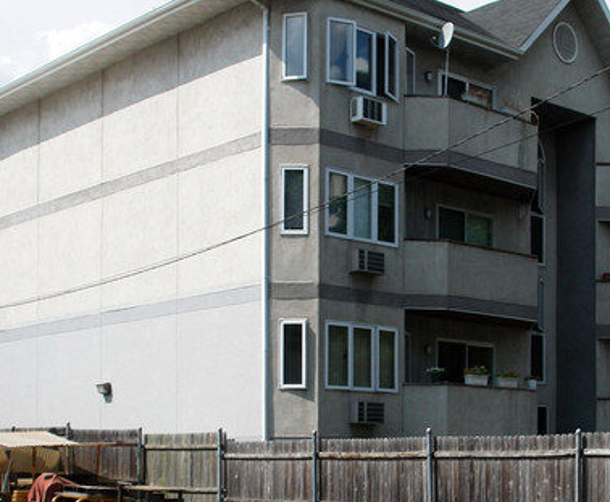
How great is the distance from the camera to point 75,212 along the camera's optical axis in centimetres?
3059

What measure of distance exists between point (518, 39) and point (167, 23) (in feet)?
26.7

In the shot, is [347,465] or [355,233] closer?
[347,465]

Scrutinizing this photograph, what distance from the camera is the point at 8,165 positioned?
3340cm

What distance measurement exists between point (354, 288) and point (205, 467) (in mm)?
5088

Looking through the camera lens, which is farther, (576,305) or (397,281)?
(576,305)

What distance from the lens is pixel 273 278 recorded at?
82.1 ft

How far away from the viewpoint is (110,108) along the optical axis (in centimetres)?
2963

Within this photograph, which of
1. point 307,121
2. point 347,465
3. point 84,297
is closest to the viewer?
point 347,465

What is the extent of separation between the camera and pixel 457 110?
2680cm

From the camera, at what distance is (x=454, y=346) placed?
28.1 m

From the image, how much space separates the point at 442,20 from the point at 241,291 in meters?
7.80

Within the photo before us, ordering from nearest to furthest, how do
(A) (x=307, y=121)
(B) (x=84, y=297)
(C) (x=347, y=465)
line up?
1. (C) (x=347, y=465)
2. (A) (x=307, y=121)
3. (B) (x=84, y=297)

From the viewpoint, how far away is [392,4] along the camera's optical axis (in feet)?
85.8

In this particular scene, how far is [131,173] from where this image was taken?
28814 mm

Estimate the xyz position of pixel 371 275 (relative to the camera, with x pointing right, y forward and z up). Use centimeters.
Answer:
(140, 2564, -50)

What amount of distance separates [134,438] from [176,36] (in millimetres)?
8991

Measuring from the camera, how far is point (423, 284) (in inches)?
1040

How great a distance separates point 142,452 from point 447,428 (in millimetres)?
6264

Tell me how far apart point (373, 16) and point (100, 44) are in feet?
21.1

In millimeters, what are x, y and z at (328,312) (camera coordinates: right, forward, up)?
(483, 25060, -1242)

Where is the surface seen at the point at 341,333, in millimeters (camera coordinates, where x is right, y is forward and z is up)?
(752, 25322, -1686)

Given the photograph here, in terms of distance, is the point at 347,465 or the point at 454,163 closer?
the point at 347,465
